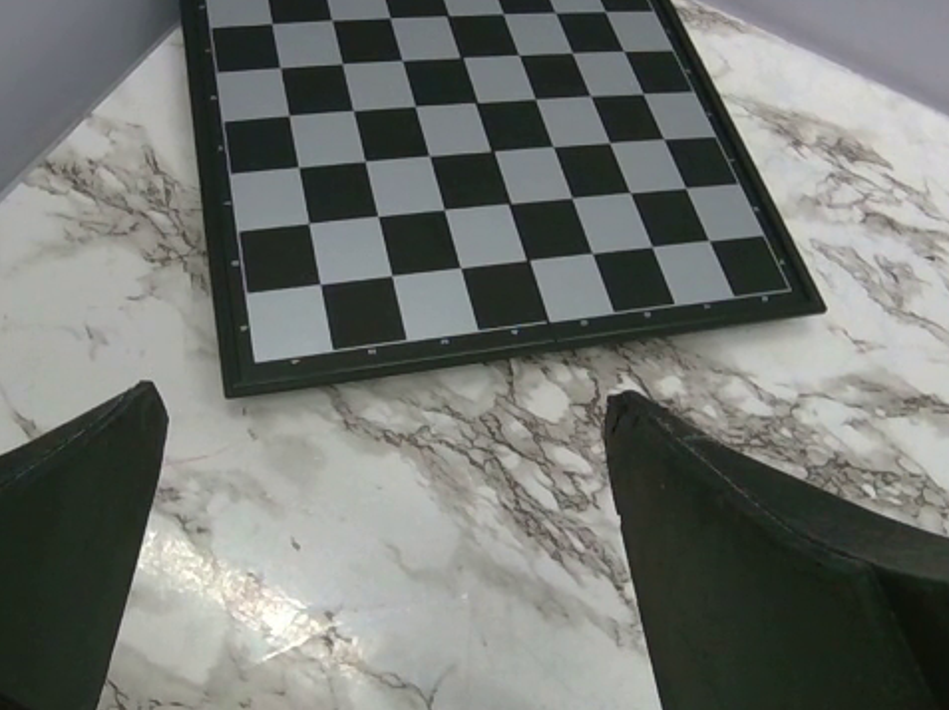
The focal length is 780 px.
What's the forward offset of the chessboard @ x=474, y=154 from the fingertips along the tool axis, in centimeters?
Approximately 26.1 centimeters
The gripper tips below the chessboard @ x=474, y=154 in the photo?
Yes
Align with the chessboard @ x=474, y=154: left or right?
Right
